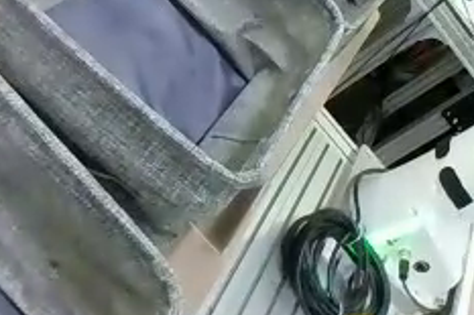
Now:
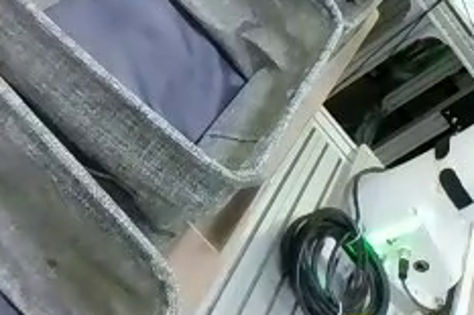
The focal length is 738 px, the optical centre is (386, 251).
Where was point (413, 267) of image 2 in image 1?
[414, 267]
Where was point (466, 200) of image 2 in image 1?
[466, 199]
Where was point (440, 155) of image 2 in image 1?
[440, 155]
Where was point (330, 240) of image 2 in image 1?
[331, 241]
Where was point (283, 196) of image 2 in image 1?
[284, 197]
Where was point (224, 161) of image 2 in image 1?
[225, 162]
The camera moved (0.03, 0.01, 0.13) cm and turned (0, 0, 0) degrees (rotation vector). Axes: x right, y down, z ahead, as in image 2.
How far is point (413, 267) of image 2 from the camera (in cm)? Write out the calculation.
In image 1: (414, 267)
Lens distortion: small
Corrected for the turn = (414, 267) rotated by (0, 0, 0) degrees = (414, 267)
Parallax in x = 414 − 413 = 1 px, too small to triangulate
Depth ≈ 100.4 cm
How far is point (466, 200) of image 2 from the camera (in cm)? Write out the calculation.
In image 1: (466, 199)
Lens distortion: small
Corrected for the turn = (466, 199) rotated by (0, 0, 0) degrees = (466, 199)
Parallax in y = 199 − 200 = -1 px, too small to triangulate
Depth ≈ 94.5 cm
